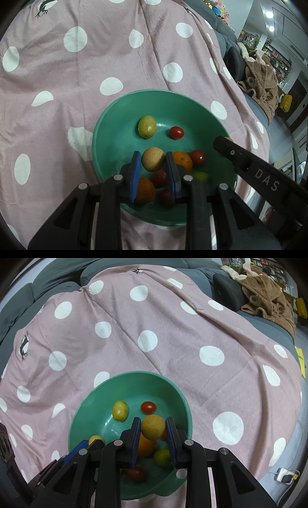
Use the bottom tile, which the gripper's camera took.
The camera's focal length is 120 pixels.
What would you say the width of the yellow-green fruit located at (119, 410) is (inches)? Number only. 1.4
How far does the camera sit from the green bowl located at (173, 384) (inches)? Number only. 6.4
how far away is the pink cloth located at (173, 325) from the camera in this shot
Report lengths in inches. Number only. 12.1
